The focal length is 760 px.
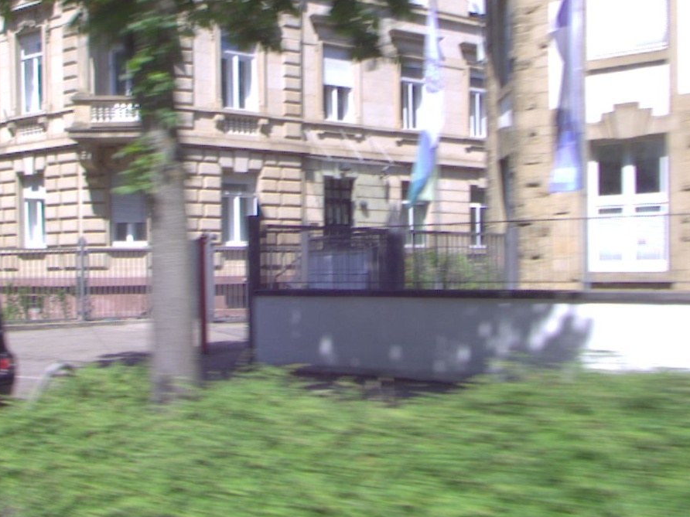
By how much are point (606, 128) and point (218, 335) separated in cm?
815

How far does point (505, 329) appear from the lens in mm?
8403

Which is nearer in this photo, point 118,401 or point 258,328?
point 118,401

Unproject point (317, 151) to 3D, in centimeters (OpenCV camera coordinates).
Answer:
(-84, -303, 2251)

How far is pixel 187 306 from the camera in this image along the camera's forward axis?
554 cm

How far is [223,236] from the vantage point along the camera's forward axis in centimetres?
2117

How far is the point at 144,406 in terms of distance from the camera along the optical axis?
5658 mm

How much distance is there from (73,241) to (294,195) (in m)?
6.31

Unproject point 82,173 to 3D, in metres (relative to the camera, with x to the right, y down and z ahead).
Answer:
(-7.04, -2.19, 20.01)

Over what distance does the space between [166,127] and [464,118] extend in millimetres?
21400

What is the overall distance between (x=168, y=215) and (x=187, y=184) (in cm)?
27

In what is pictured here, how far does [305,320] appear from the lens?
31.6 ft

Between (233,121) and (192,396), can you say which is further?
(233,121)

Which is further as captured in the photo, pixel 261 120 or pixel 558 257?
pixel 261 120

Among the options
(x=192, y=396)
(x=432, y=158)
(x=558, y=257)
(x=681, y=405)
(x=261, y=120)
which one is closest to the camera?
(x=681, y=405)

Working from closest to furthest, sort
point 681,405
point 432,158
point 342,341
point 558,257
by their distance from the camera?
point 681,405, point 342,341, point 432,158, point 558,257

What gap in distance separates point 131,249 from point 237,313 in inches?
138

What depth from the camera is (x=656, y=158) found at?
14.0 metres

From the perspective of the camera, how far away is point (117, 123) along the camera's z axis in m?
19.0

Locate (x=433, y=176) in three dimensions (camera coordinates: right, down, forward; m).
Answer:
(1.37, -1.23, 11.99)

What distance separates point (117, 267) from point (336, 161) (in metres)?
6.96

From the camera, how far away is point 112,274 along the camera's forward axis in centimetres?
1979

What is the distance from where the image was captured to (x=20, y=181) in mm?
21291
